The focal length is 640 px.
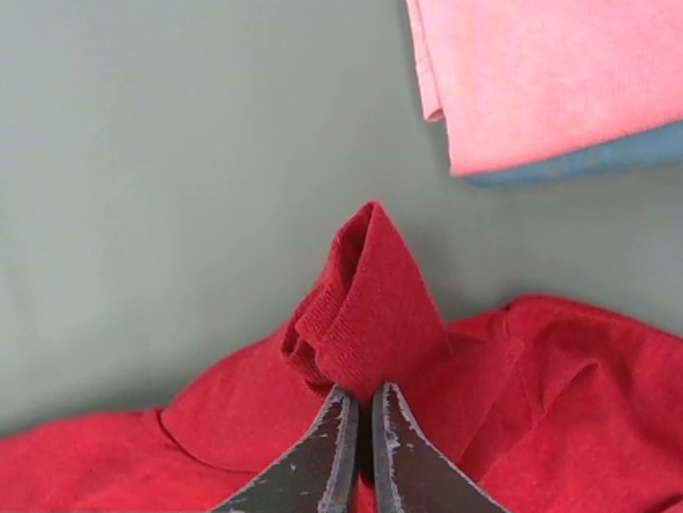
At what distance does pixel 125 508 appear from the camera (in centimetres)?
29.6

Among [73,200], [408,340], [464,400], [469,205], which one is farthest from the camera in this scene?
[73,200]

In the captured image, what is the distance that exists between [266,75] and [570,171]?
0.155 metres

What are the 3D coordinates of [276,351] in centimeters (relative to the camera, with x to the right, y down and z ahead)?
(-2.8, 4.2, 27.8)

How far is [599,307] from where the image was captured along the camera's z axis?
0.827ft

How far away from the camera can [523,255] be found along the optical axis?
0.267 metres

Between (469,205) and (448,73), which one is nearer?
(448,73)

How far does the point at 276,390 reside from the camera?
0.273m

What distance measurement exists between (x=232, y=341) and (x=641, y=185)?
7.62 inches

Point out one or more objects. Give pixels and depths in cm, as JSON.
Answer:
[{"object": "folded salmon-pink shirt", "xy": [644, 15], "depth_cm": 20.8}, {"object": "red cloth", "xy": [369, 291], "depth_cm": 15.4}]

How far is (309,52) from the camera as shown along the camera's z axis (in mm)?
311

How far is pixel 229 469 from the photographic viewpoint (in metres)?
0.281

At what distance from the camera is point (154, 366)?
1.030 ft

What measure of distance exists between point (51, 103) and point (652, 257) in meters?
0.309

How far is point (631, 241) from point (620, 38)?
0.082 m

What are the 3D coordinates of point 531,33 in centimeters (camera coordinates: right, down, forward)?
(6.7, -7.8, 22.6)

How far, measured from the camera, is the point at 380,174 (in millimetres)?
292

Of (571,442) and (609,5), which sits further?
(571,442)
